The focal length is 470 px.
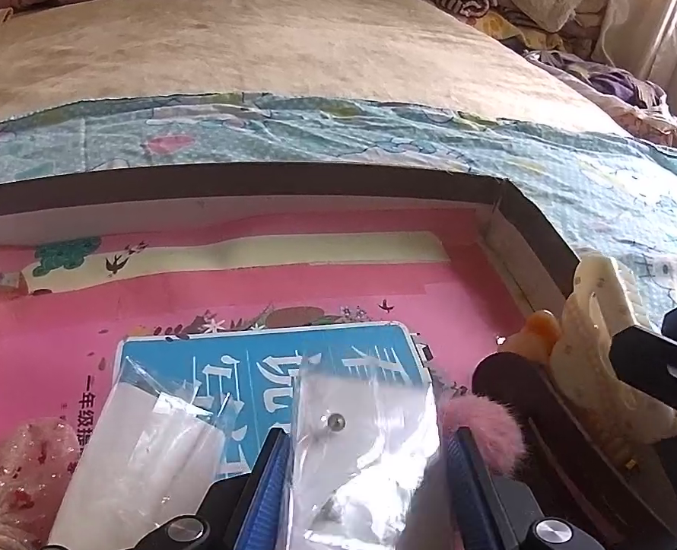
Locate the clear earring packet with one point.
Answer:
(370, 477)

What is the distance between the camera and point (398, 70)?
1.751ft

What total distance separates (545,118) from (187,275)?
1.544 feet

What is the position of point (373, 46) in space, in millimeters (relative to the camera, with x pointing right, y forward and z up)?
(44, 603, 322)

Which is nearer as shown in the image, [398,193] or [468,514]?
[468,514]

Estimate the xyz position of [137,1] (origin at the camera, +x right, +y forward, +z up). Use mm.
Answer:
(-404, 761, 557)

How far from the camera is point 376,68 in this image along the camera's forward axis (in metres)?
0.520

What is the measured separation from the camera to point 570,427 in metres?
0.138

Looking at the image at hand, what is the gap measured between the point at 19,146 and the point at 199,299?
0.230 m

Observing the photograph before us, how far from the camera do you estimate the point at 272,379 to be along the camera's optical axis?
0.171 m

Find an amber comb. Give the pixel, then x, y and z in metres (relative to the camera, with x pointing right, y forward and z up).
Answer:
(545, 332), at (0.086, 0.181, -0.023)

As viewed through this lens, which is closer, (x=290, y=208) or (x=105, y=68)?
(x=290, y=208)

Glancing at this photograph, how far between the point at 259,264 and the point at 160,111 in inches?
7.93

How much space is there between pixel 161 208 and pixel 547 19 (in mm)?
1653

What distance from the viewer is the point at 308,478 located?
10.3 centimetres

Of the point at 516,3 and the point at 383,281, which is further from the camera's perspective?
the point at 516,3

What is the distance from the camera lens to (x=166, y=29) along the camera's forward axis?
1.836ft

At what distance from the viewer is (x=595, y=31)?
4.635 ft

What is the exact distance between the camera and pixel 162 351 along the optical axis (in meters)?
0.174
